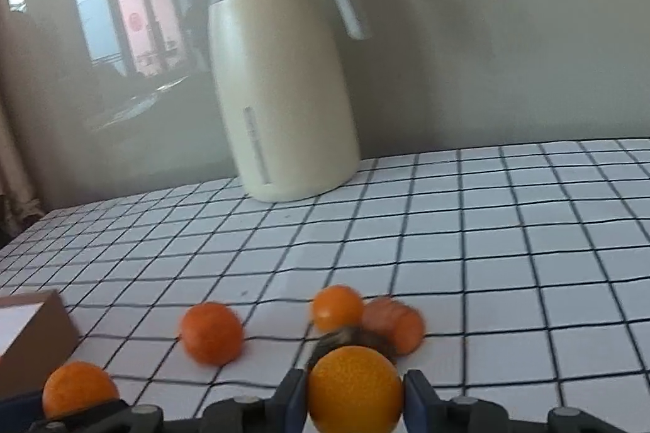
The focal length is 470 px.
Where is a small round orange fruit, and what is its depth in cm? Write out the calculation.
Location: (211, 331)
Endpoints: (211, 302), (211, 365)
Apparent size = 365 − 302 = 63 px
Physical size ≈ 3.7 cm
Depth = focal length × physical size ÷ apparent size = 470 × 3.7 ÷ 63 = 27.6 cm
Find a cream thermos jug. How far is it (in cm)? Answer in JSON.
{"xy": [274, 56], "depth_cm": 39.8}
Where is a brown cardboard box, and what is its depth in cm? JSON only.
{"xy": [26, 331], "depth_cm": 25.8}
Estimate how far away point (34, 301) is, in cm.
29.8
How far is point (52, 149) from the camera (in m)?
0.649
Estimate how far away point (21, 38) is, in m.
0.551
